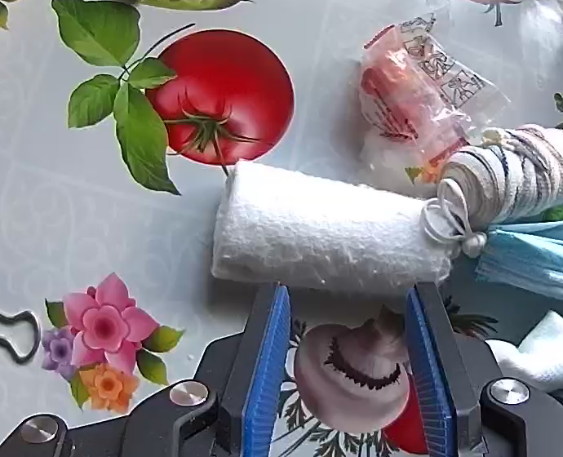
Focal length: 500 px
In this image, the depth of the spot at (423, 131) is roughly twenty-one centimetres.
Depth comparison of the spot at (59, 91) and the spot at (257, 415): the farther is the spot at (59, 91).
Seen from the camera, the spot at (29, 224) lies at a depth of twenty centimetres.
Comparing the spot at (434, 312) with the spot at (400, 290), the object at greater depth is the spot at (400, 290).
The image puts the spot at (551, 292) at a depth of twenty-one centimetres.
The Euclidean distance from the spot at (59, 91) to the spot at (434, 312) measures nineteen centimetres.
